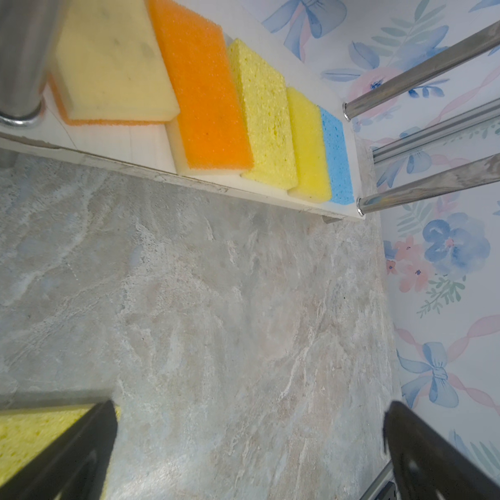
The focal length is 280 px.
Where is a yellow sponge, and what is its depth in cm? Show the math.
Location: (260, 82)
Edges: (256, 53), (270, 185)
Apparent span = √((270 - 256)² + (185 - 53)²) = 133 px
Physical span ≈ 12.5 cm
Distance = focal length × physical span / apparent span = 280 × 12.5 / 133 = 26.3 cm
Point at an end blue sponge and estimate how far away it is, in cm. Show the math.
Location: (332, 126)
Edges: (332, 115), (343, 204)
Apparent span = √((343 - 332)² + (204 - 115)²) = 90 px
Physical span ≈ 12.5 cm
Distance = focal length × physical span / apparent span = 280 × 12.5 / 90 = 38.9 cm
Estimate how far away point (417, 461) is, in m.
0.076
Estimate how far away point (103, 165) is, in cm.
18.1
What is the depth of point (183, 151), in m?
0.200
